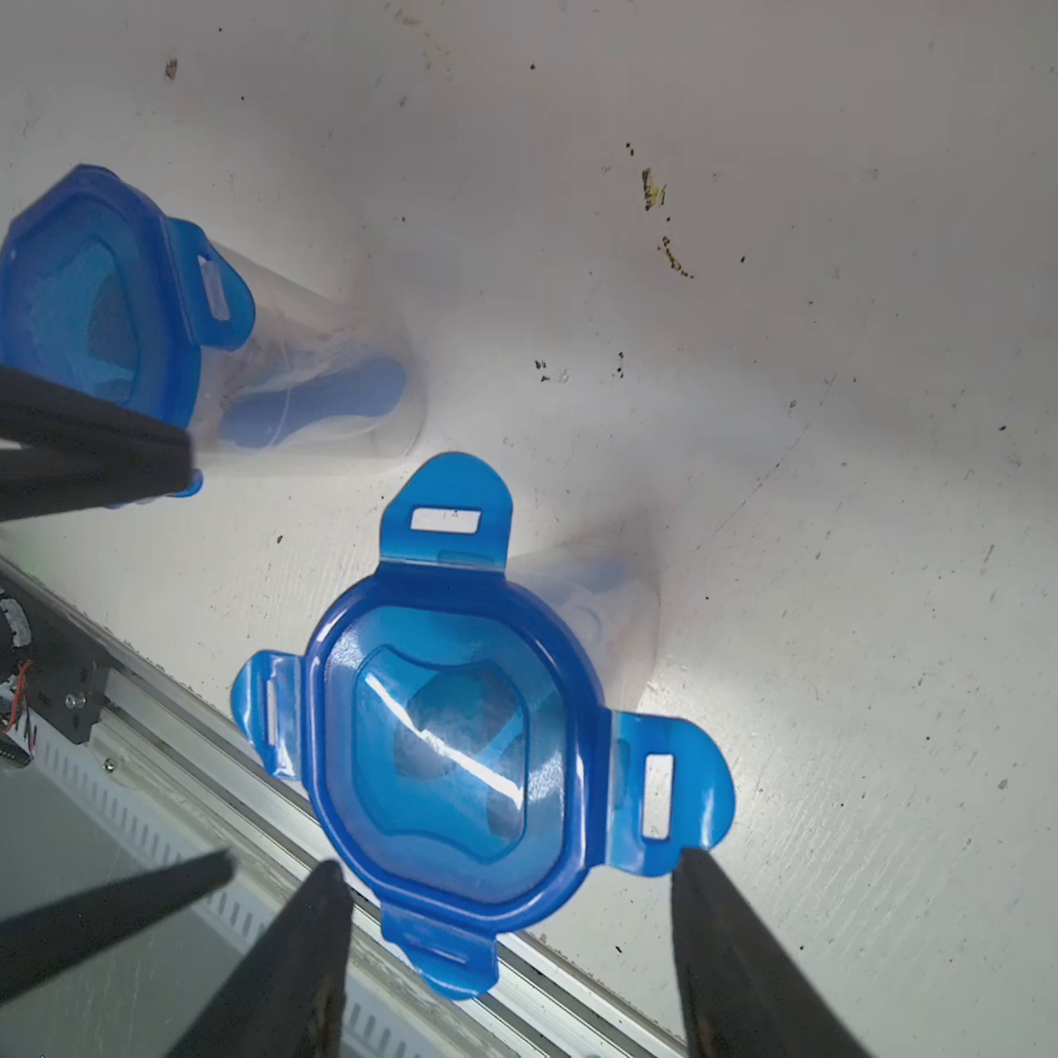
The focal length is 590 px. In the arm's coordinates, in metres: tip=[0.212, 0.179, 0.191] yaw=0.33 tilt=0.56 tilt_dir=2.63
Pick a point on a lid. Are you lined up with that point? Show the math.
Lid: pixel (439, 721)
Going straight down, the gripper lands at: (549, 789)
Error right in the picture ≈ -0.027 m
Error up in the picture ≈ 0.011 m
Picture right, in the arm's axes = (cos(yaw), sin(yaw)) = (cos(0.33), sin(0.33)) = (0.946, 0.324)
Picture up, in the arm's axes = (-sin(yaw), cos(yaw)) = (-0.324, 0.946)
Move = error right · picture right + error up · picture up = -0.027 · (0.946, 0.324) + 0.011 · (-0.324, 0.946) = (-0.029, 0.002) m
Goal = tip + move = (0.212, 0.179) + (-0.029, 0.002) = (0.183, 0.181) m
Distance to move = √((-0.029)² + 0.002²) = 0.029 m
Lined up (within 0.02 m)? 0.029 ≥ 0.02, so no
